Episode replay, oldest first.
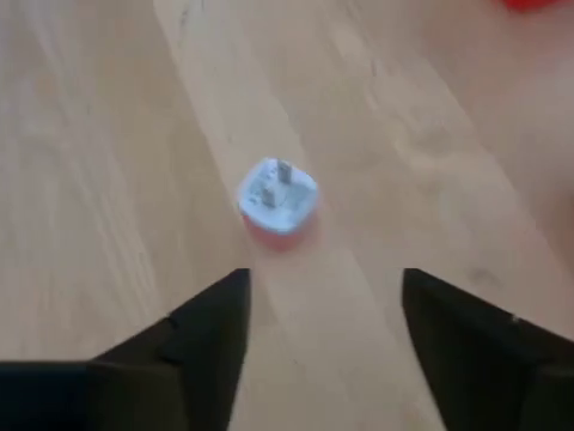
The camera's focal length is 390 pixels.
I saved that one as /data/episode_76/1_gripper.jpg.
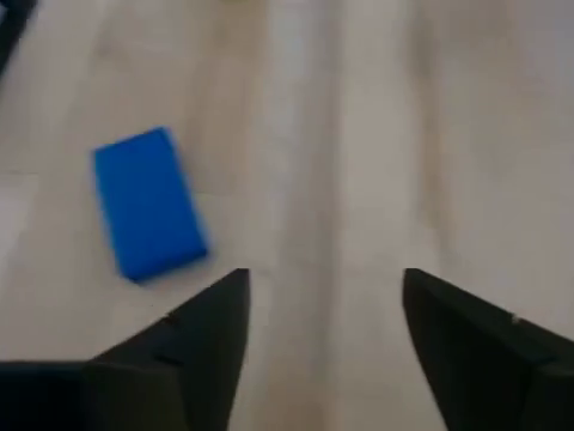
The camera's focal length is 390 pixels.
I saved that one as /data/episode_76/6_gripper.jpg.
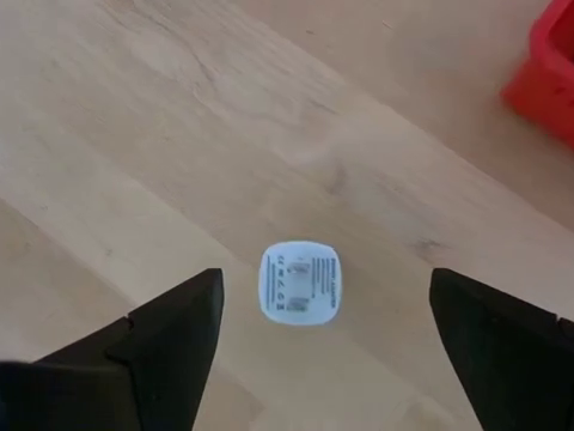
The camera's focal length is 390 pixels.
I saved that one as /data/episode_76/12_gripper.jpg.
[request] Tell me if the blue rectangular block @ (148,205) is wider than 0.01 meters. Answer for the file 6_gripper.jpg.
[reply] yes
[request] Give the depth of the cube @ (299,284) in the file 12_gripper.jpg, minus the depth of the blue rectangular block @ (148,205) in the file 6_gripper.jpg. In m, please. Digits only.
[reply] -0.023
